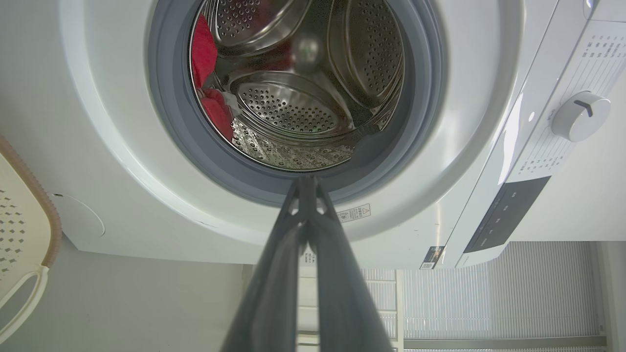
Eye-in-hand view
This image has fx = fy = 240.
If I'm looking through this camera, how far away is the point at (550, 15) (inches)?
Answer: 8.3
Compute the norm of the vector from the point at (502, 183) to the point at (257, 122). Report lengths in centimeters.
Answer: 65.9
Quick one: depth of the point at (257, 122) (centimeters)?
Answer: 78.5
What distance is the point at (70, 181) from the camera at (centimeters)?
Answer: 35.8
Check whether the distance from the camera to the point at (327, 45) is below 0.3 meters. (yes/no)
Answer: no
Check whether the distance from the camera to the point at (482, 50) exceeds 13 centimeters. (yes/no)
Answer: yes
